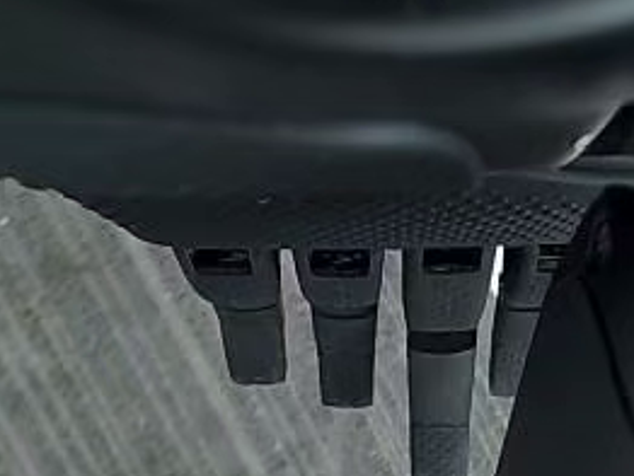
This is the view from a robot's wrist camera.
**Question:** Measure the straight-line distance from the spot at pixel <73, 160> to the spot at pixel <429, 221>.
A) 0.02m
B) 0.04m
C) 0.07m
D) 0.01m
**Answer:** B

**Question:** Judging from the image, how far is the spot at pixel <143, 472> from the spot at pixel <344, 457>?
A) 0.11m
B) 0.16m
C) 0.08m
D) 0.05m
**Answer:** B

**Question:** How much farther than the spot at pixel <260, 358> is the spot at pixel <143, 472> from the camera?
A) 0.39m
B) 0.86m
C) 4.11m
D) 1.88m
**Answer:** A

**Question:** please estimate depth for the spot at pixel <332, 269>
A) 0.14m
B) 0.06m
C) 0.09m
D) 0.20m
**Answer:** A

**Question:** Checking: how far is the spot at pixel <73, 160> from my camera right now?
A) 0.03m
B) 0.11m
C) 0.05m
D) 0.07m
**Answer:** D

